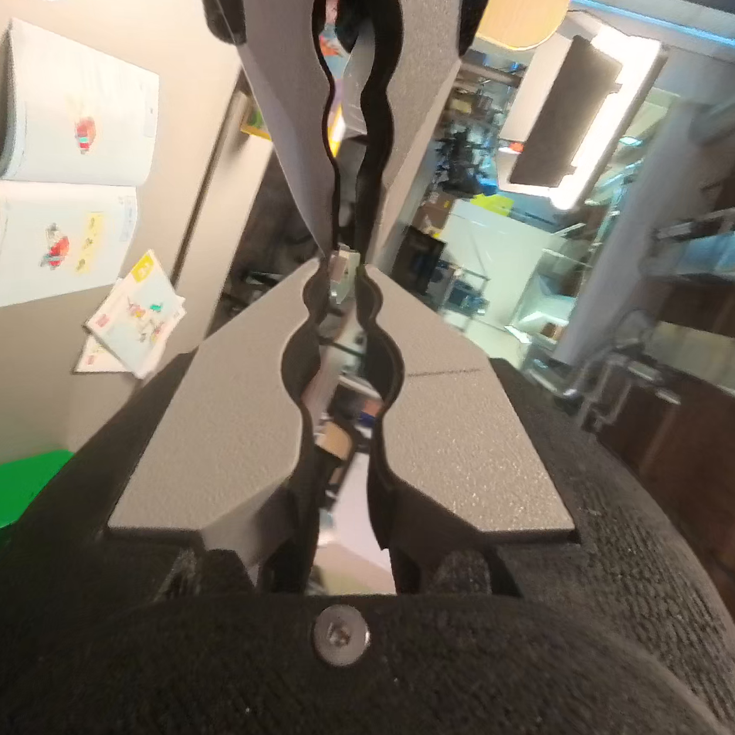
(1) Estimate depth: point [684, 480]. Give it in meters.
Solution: 4.055 metres
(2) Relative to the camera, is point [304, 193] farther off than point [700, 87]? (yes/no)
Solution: no
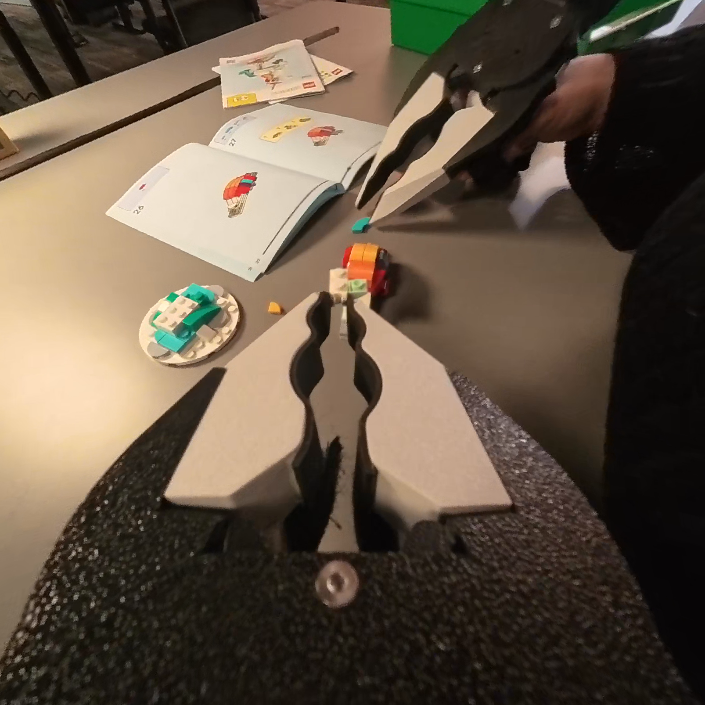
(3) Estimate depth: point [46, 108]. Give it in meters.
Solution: 0.430 metres
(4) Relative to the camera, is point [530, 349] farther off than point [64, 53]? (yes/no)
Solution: no
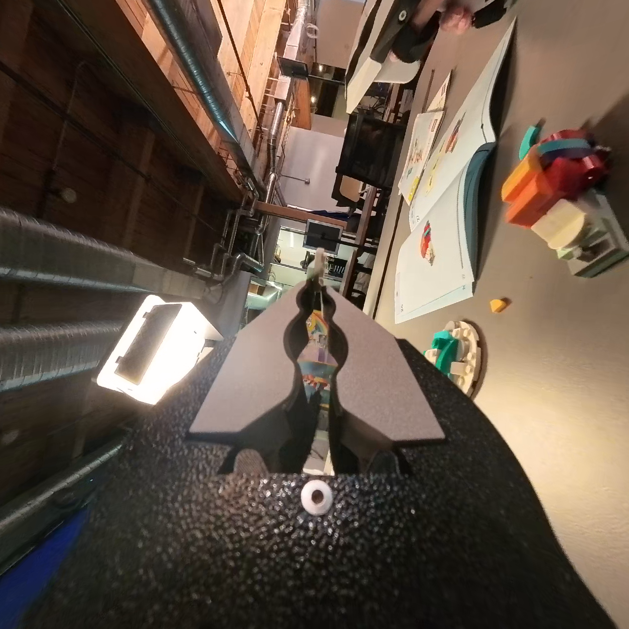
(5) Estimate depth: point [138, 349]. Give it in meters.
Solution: 0.522 metres
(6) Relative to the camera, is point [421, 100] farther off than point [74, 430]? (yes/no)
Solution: no
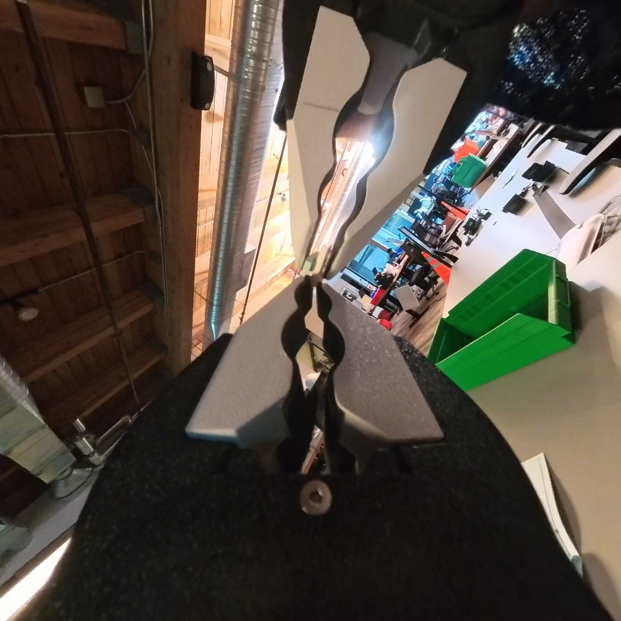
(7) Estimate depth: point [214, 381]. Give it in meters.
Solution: 0.078 metres
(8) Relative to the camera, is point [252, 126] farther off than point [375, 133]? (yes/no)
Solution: yes
